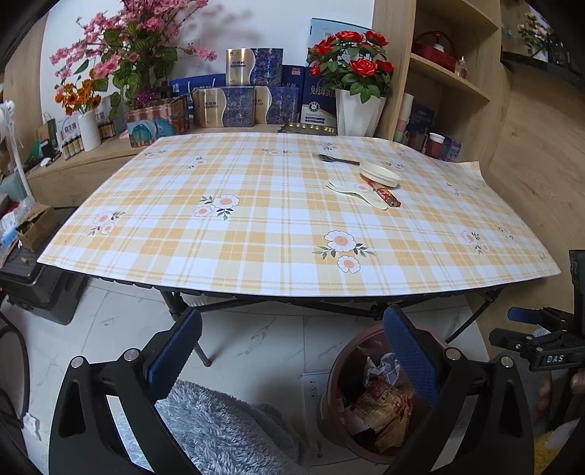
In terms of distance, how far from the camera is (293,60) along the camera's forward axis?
2.455 ft

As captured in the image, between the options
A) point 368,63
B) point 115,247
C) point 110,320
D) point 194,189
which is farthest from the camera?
point 110,320

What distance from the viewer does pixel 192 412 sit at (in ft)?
0.427

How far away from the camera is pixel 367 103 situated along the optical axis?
580 millimetres

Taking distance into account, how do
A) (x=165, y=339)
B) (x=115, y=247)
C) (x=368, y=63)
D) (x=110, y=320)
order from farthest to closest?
1. (x=110, y=320)
2. (x=368, y=63)
3. (x=115, y=247)
4. (x=165, y=339)

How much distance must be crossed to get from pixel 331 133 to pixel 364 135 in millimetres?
150

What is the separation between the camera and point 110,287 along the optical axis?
2.296 ft

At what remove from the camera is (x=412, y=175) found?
490 mm

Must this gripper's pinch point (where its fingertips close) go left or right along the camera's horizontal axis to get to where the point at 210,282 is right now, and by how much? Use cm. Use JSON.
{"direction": "left", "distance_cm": 8.0}

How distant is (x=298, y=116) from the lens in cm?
83.7

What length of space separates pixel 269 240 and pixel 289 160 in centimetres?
25.7

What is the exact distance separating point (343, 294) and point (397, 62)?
758 millimetres

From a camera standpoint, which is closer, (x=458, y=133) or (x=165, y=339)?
(x=165, y=339)

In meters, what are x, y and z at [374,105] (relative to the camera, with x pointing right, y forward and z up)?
(0.267, 0.587, 0.441)

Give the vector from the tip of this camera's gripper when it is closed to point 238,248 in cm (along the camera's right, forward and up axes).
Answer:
(-5.9, 12.0, 2.8)

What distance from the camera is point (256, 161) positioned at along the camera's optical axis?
43.9 centimetres

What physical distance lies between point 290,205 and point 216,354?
533mm

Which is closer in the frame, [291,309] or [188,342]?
[188,342]

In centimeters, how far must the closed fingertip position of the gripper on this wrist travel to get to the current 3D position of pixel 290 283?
9.1

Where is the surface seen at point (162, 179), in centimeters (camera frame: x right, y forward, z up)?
(-24.2, 36.4, 11.9)

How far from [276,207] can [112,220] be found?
261mm

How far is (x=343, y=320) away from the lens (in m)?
0.730

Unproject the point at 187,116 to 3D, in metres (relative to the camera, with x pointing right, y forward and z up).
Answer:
(-0.412, 0.730, 0.505)

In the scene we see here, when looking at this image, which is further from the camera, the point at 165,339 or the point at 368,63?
the point at 368,63

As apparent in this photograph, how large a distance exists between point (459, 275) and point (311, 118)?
0.845m

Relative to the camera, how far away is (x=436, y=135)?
2.238 ft

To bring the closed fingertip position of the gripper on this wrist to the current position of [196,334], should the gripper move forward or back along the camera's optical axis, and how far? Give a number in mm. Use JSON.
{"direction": "back", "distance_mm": 31}
